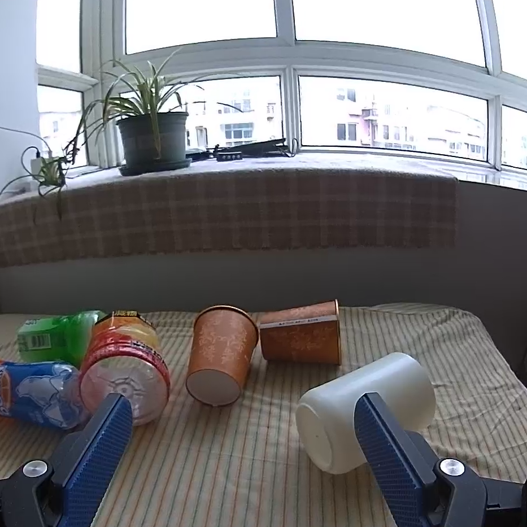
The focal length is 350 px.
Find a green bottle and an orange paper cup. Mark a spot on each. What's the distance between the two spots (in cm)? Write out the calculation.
Green bottle: pixel (53, 338), depth ≈ 36.7 cm
Orange paper cup: pixel (226, 332), depth ≈ 33.8 cm
Gap in the image plane ≈ 20.8 cm
Depth gap = 36.7 − 33.8 = 2.9 cm
Distance = √(gap in the image plane² + depth gap²) = √(20.8² + 2.9²) = 21.0 cm
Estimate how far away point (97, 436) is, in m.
0.09
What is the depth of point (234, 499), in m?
0.23
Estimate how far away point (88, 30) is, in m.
0.92
